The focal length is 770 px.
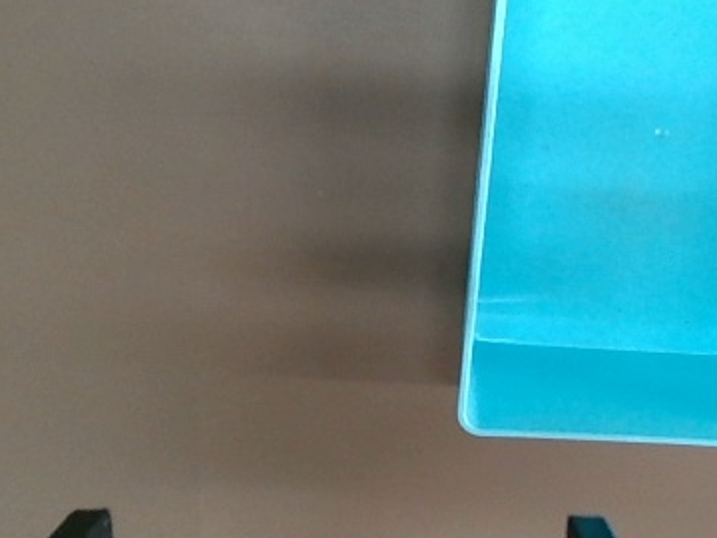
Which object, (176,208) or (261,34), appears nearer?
(261,34)

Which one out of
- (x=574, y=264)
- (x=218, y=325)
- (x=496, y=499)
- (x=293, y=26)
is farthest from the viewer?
(x=496, y=499)

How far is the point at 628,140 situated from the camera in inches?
18.40

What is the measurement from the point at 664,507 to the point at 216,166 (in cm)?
40.7

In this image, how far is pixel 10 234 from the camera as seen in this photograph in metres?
0.52

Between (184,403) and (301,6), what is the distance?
0.937 ft

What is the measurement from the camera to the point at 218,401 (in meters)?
0.56

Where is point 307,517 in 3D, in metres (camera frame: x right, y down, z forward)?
(-0.038, 0.187, 0.587)

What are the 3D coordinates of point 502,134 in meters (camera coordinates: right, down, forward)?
(0.090, -0.083, 0.472)

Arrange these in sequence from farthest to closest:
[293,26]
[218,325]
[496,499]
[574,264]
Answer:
1. [496,499]
2. [218,325]
3. [574,264]
4. [293,26]

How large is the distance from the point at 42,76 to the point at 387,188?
222 mm

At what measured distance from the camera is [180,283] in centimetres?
52.3

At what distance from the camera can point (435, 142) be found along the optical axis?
0.48 metres

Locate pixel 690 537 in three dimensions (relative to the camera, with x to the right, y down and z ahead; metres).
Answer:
(0.252, 0.203, 0.574)

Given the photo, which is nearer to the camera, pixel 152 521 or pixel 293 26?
pixel 293 26

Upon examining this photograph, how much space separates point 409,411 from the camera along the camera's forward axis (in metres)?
0.55

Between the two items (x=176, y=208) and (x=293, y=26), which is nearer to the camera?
(x=293, y=26)

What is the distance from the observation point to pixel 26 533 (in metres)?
0.61

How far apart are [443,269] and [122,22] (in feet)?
0.82

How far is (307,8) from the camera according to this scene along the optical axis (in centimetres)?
45.3

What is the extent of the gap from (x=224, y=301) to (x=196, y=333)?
0.03 m

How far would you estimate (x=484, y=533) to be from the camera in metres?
0.58
